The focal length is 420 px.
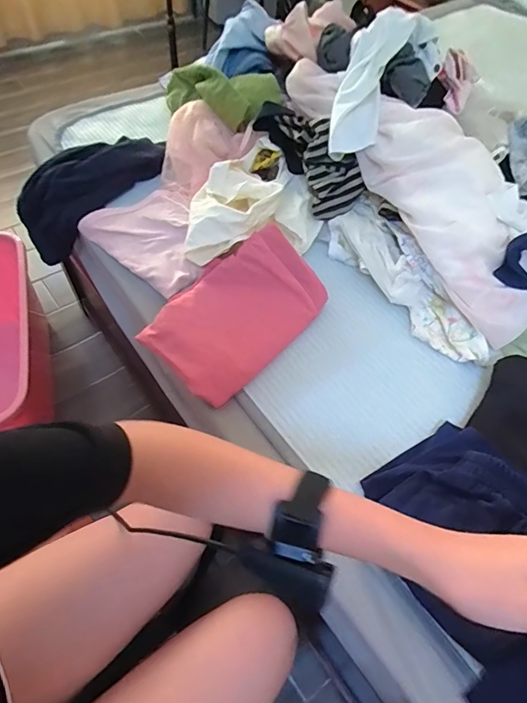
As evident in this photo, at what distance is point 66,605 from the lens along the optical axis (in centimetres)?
45.8

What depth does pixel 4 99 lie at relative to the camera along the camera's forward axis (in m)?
1.87

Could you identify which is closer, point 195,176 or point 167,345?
point 167,345

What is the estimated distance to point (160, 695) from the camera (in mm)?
433

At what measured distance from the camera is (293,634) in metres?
0.50

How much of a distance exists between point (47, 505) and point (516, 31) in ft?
5.75

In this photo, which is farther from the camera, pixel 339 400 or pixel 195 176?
pixel 195 176

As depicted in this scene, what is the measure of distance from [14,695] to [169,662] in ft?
0.49

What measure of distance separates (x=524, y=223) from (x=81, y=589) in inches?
31.10

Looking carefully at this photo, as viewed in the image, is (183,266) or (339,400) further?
(183,266)

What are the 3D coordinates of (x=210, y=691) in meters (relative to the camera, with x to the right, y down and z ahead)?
(-0.055, 0.354, 0.441)

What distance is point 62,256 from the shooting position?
2.670 feet

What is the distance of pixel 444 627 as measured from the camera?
0.44 m

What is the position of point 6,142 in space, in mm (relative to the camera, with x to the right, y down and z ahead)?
(-1032, -841, 1704)

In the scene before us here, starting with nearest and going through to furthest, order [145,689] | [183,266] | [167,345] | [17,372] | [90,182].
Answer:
1. [145,689]
2. [167,345]
3. [183,266]
4. [90,182]
5. [17,372]

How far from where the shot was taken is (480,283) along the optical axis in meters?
0.62

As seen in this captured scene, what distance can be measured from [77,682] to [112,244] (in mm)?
585

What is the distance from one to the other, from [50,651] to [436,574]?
408 millimetres

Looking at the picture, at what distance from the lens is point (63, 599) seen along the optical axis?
46.1cm

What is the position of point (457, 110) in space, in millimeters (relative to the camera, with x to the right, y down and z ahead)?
(355, -441, 779)

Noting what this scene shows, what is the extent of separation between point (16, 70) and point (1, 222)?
1052mm

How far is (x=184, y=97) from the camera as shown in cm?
87.3

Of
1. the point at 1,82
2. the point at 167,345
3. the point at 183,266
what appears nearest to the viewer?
the point at 167,345
